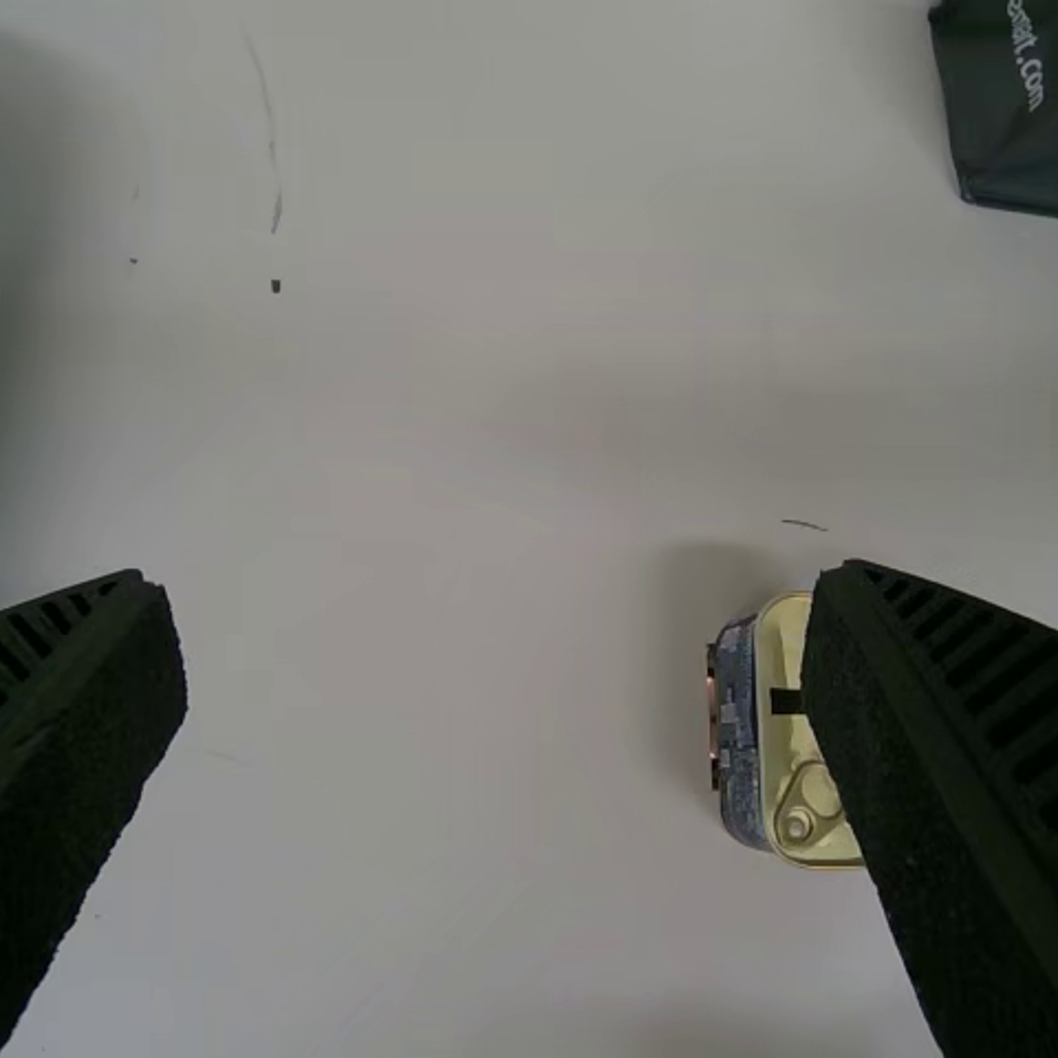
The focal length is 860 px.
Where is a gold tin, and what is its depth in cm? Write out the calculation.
Position in the image: (785, 739)
Edges: (747, 617), (796, 865)
Apparent span = √((796 - 747)² + (865 - 617)²) = 253 px
Actual span ≈ 9.0 cm
Depth = focal length × actual span / apparent span = 860 × 9.0 / 253 = 30.6 cm
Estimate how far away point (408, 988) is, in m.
0.31
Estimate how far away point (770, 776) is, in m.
0.31
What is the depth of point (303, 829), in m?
0.32
